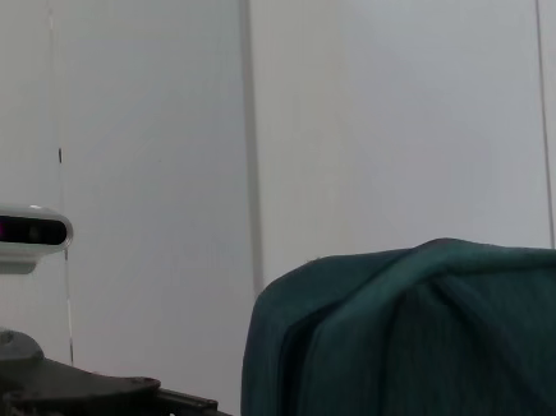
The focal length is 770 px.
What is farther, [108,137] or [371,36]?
[108,137]

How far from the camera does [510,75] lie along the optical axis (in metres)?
0.801

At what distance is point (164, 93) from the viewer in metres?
1.424

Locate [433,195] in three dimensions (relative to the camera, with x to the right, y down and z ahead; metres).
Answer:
(0.184, -0.014, 0.923)

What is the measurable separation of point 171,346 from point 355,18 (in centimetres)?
71.2

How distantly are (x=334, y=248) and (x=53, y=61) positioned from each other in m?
0.620

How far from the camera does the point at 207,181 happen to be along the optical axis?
144.5 cm

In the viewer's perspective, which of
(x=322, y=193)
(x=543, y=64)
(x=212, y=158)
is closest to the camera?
(x=543, y=64)

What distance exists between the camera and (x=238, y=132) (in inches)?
57.30

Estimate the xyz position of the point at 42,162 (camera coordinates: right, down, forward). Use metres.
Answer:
(-0.420, -0.081, 1.375)

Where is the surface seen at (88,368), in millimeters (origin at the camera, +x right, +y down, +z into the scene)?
(-346, 294, 1402)

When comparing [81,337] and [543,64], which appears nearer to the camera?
[543,64]

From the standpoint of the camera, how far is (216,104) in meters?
1.446

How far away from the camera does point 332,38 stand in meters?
1.122

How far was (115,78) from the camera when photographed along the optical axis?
1.404 meters

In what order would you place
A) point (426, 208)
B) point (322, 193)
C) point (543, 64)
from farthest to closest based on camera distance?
1. point (322, 193)
2. point (426, 208)
3. point (543, 64)

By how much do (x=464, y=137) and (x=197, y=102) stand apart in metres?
0.682

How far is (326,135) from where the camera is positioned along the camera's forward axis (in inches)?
45.59

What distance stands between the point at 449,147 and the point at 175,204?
66.8 cm

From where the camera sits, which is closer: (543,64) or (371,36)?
(543,64)

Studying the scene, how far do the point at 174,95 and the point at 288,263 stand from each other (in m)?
0.385

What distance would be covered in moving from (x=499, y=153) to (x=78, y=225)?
82.9cm

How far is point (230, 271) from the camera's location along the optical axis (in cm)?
146.0
